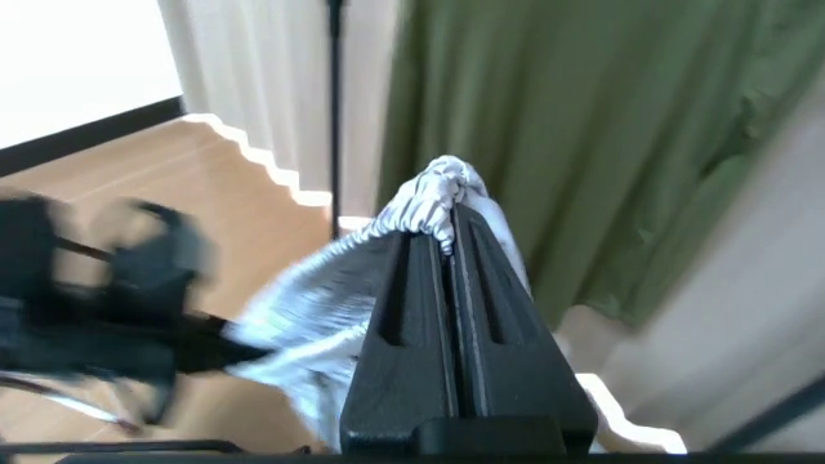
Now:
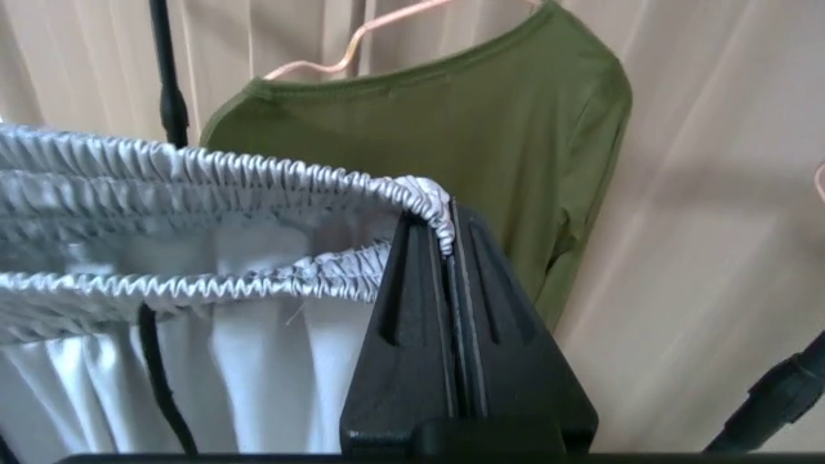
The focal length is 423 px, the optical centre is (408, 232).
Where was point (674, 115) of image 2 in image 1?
out of view
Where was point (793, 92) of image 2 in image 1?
out of view
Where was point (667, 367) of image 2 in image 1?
[808, 302]
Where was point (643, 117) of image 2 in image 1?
out of view
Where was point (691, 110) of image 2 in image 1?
out of view
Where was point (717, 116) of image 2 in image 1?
out of view
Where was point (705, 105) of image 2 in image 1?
out of view
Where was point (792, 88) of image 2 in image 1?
out of view
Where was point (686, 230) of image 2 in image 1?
out of view
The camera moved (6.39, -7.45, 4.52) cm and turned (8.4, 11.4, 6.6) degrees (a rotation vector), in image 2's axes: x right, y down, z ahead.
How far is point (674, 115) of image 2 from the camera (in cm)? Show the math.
In image 1: out of view, so can't triangulate
Depth ~ 46.3 cm
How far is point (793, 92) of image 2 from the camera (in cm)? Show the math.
In image 1: out of view, so can't triangulate
Depth ~ 41.6 cm
